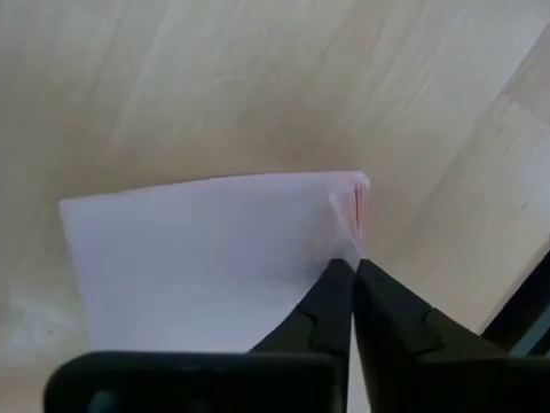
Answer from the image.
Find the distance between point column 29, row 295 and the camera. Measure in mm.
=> The camera is 109 mm from point column 29, row 295.
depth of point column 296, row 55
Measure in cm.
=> The camera is 9.4 cm from point column 296, row 55.
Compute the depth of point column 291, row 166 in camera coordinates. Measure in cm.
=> The camera is 10.3 cm from point column 291, row 166.
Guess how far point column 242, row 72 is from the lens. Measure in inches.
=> Roughly 3.7 in.
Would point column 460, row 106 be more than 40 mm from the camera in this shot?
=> yes
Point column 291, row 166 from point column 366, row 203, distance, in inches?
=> Roughly 1.0 in.
